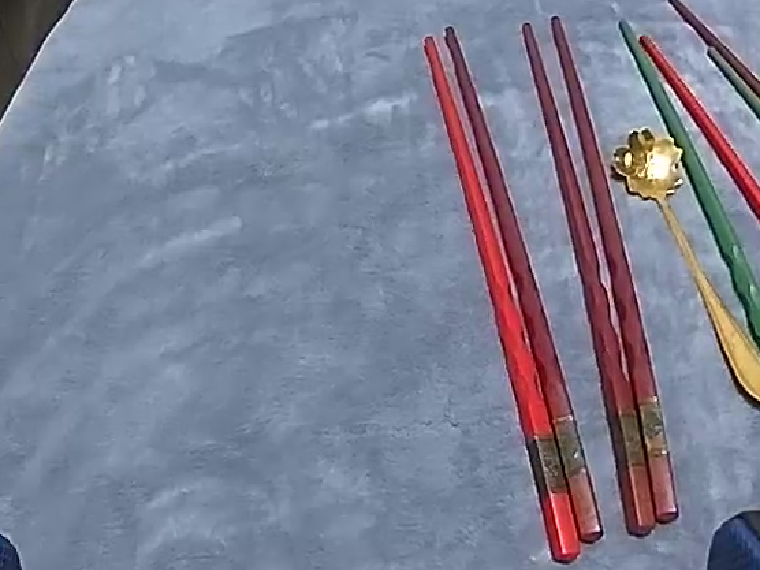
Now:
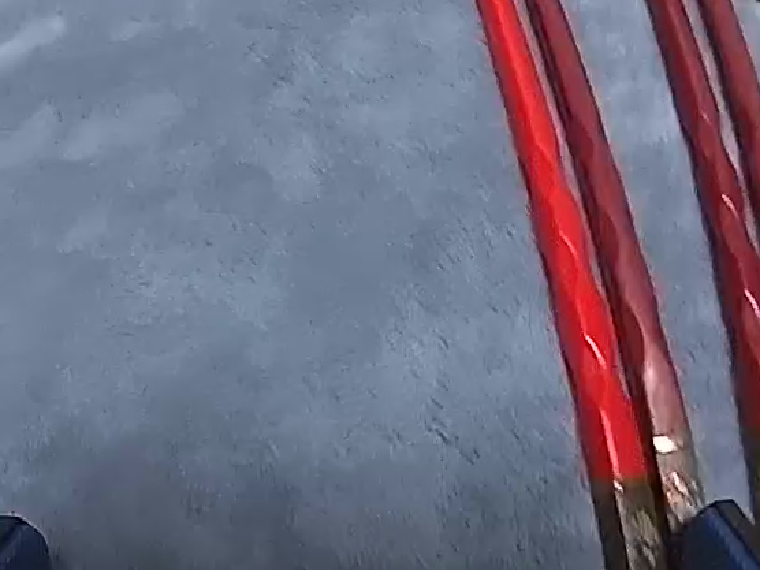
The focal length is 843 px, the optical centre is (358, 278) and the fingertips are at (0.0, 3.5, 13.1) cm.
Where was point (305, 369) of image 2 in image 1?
[382, 395]
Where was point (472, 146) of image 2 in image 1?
[464, 287]
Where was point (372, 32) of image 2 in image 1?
[410, 230]
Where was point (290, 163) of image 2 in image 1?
[371, 299]
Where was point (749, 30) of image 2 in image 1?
[622, 213]
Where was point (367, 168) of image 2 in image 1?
[410, 300]
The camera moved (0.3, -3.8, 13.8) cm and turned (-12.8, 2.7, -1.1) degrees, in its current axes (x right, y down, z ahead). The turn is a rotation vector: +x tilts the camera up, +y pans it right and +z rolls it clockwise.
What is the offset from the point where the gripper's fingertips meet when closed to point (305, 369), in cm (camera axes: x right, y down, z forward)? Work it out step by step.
Match in image 1: (382, 395)
Lens distortion: small
With the camera's turn undone = (382, 395) rotated by (12.8, -2.7, 1.1) degrees = (342, 206)
Parallax in y = 206 - 369 = -163 px
Pixels from centre = 206 - 278 = -72 px
Depth = (focal length * move down - pixels from centre * move ahead) / parallax = (843 * (-3.8) - (-72) * 13.8) / (-163) = (-3203.4 - (-993.6)) / (-163) = -2209.8 / (-163) = 13.6 cm
Right of the camera = (x - centre x) * depth / focal length = (305 - 358) * 13.6 / 843 = -0.9 cm
Down from the camera = (y - centre y) * depth / focal length = (369 - 278) * 13.6 / 843 = 1.5 cm
Offset = (right, down, depth) - fingertips = (-0.9, 1.5, 13.6) - (0.0, 3.5, 13.1) = (-0.9, -2.0, 0.5) cm
Between the fingers? maybe
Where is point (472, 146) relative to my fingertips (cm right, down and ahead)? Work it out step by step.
Match in image 1: (464, 287)
Lens distortion: small
With the camera's turn undone = (464, 287) rotated by (12.8, -2.7, 1.1) degrees = (427, 98)
Parallax in y = 98 - 146 = -48 px
Pixels from centre = 98 - 278 = -180 px
Depth = (focal length * move down - pixels from centre * move ahead) / parallax = (843 * (-3.8) - (-180) * 13.8) / (-48) = (-3203.4 - (-2484)) / (-48) = -719.4 / (-48) = 15.0 cm
Right of the camera = (x - centre x) * depth / focal length = (472 - 358) * 15.0 / 843 = 2.0 cm
Down from the camera = (y - centre y) * depth / focal length = (146 - 278) * 15.0 / 843 = -2.3 cm
Offset = (right, down, depth) - fingertips = (2.0, -2.3, 15.0) - (0.0, 3.5, 13.1) = (2.0, -5.8, 1.9) cm
Between the fingers? no
